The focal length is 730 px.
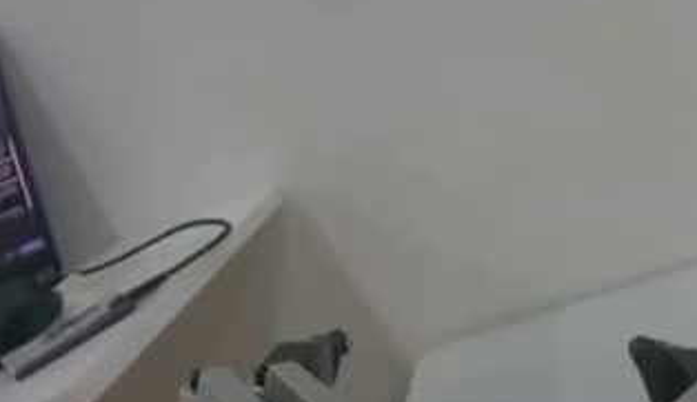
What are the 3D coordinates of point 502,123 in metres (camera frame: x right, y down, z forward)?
(0.140, -0.070, 0.645)

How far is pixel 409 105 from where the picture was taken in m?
0.663

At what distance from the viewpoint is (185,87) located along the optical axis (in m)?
0.717

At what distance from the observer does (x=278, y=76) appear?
0.688 m

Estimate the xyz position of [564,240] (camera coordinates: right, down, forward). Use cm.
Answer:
(20.2, 3.8, 66.4)

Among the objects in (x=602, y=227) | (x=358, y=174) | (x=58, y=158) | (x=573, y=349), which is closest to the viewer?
(x=573, y=349)

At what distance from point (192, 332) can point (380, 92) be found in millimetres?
336

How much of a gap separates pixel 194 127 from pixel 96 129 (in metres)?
0.102

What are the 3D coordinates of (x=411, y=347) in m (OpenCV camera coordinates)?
(0.066, 0.147, 0.744)

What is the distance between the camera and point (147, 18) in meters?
0.703

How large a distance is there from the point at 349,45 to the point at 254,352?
0.341 meters

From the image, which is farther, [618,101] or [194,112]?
[194,112]

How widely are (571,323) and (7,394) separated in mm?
437

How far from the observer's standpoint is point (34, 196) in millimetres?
733

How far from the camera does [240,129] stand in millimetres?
716

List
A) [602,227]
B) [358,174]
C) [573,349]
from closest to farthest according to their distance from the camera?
[573,349] → [602,227] → [358,174]

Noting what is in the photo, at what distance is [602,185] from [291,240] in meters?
0.306

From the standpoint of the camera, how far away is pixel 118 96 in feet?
2.422

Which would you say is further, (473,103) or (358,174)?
(358,174)

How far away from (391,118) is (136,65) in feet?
0.817

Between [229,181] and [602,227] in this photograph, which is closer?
[602,227]

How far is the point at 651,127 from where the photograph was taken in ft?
2.001

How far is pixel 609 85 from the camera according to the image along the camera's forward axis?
609mm
